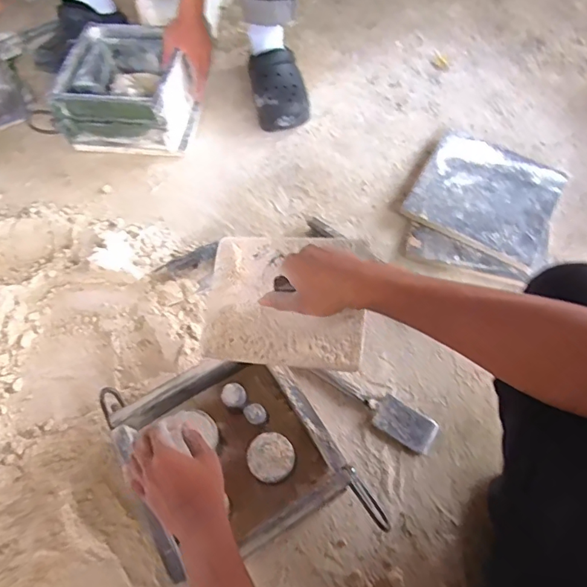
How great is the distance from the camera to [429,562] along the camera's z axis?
25.02 inches

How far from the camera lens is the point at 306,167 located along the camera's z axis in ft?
3.069

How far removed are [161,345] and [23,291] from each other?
0.856 feet

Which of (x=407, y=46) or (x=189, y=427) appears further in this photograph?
(x=407, y=46)

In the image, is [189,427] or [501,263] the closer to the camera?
[189,427]

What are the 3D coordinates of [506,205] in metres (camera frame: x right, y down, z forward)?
(0.394, -0.164, 0.862)

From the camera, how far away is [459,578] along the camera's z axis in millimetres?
624

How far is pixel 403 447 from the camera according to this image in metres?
0.701

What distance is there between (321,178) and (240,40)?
484 millimetres

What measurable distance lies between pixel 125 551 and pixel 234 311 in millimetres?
377

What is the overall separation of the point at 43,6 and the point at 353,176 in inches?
35.27

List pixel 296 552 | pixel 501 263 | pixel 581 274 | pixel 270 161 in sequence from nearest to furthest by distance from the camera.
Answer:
pixel 581 274, pixel 296 552, pixel 501 263, pixel 270 161

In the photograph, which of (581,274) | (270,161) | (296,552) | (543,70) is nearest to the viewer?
(581,274)

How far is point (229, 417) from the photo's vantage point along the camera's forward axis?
26.34 inches

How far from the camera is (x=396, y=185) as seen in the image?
3.009 ft

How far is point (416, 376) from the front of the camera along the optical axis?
2.473 feet

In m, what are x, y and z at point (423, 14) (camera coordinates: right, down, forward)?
(0.324, -0.694, 1.158)

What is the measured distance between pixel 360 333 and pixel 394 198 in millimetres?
437

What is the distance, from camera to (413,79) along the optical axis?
1.044 m

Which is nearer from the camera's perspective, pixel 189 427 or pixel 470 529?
pixel 189 427

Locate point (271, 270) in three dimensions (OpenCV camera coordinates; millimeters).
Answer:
(-29, -29, 605)

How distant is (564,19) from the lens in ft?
3.669

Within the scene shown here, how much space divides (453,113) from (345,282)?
0.724 m
